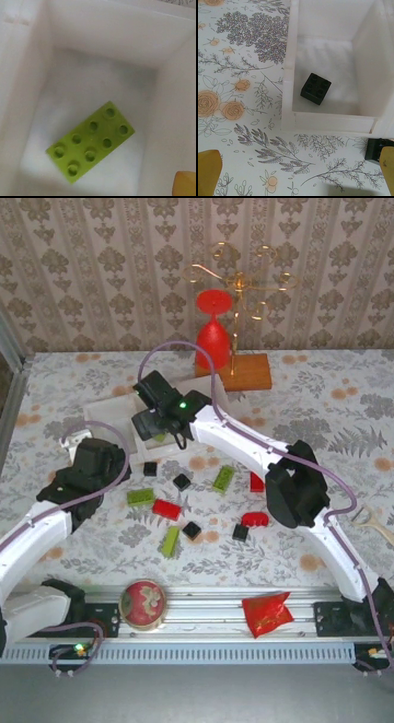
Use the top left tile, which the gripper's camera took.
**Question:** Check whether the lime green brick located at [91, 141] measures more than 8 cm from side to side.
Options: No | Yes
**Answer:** No

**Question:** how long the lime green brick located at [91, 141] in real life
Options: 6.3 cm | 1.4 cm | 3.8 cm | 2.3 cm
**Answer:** 6.3 cm

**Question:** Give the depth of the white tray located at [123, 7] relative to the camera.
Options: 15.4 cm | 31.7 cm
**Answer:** 15.4 cm

